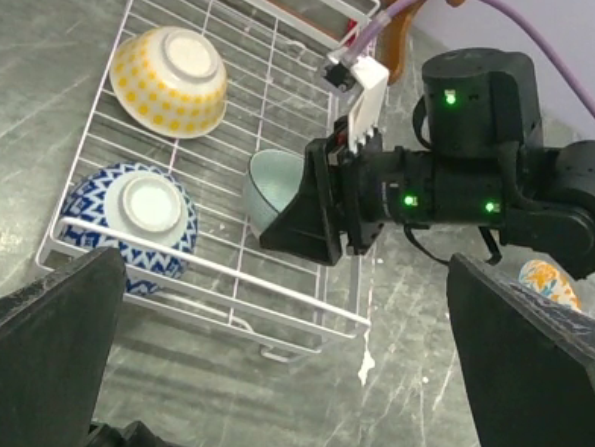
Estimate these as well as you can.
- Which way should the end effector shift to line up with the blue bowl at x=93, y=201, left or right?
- Left, no doubt.
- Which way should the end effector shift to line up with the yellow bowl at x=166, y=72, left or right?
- Left, no doubt.
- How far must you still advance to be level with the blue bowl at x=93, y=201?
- The blue bowl at x=93, y=201 is 206 mm ahead.
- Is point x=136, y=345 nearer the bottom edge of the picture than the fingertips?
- Yes.
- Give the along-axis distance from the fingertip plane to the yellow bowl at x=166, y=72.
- Around 346 mm to go.
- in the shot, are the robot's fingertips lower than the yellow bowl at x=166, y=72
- Yes.
